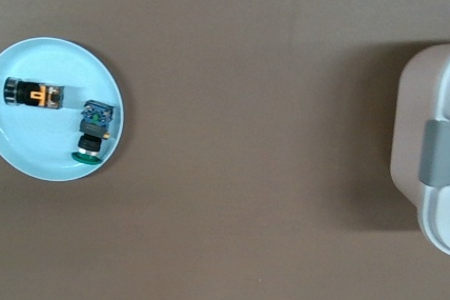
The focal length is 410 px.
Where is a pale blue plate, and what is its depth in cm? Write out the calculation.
Position in the image: (36, 139)
Edge pixels: (52, 38), (52, 180)
Span in the image = 180 - 38 = 142 px
Real span: about 18.4 cm
Distance = focal length * real span / span in the image = 410 * 18.4 / 142 = 53.1 cm
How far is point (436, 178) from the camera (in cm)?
39.5
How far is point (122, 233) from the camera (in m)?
0.589
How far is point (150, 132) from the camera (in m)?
0.545
